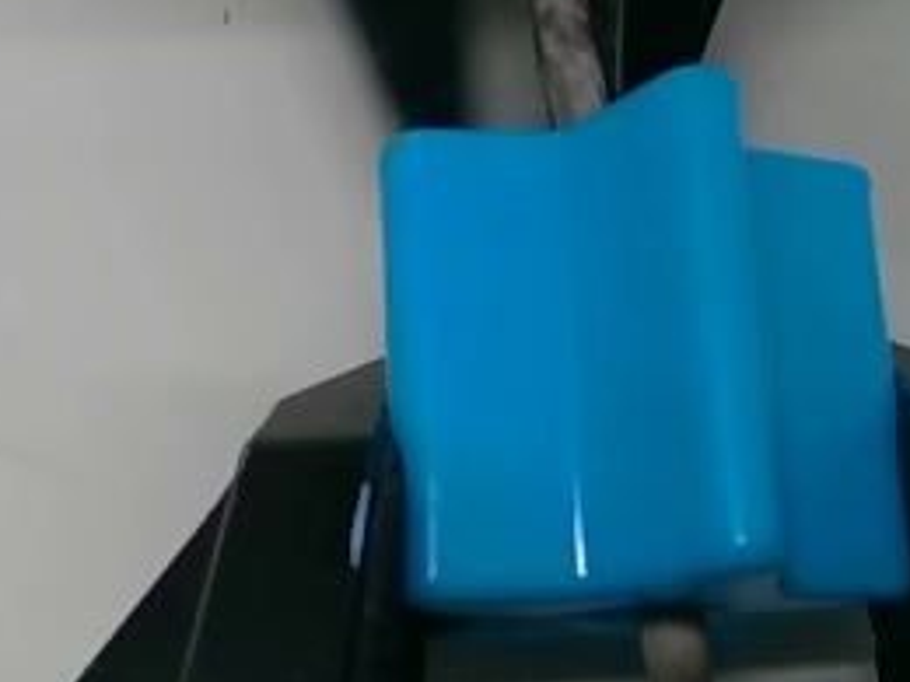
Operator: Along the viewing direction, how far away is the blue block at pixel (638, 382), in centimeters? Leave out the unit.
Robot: 7.6
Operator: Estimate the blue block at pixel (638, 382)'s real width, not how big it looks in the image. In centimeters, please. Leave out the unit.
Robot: 2.9
